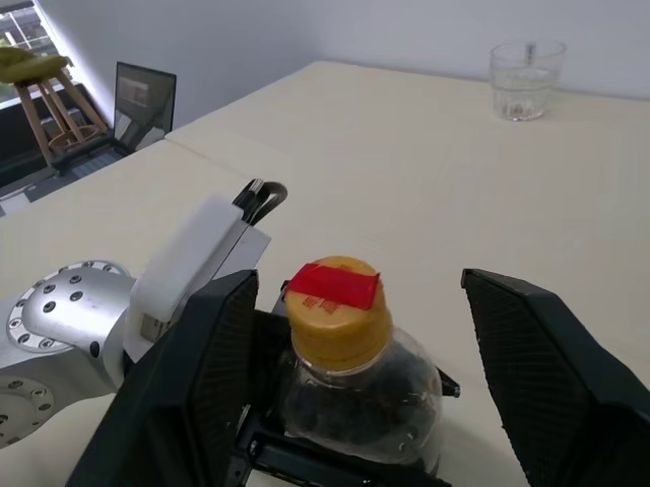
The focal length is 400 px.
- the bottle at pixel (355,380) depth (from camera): 4.7 inches
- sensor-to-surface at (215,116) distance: 28.2 inches
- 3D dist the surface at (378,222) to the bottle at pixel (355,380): 11.2 inches
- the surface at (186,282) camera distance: 4.8 inches
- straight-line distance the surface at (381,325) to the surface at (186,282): 2.4 inches
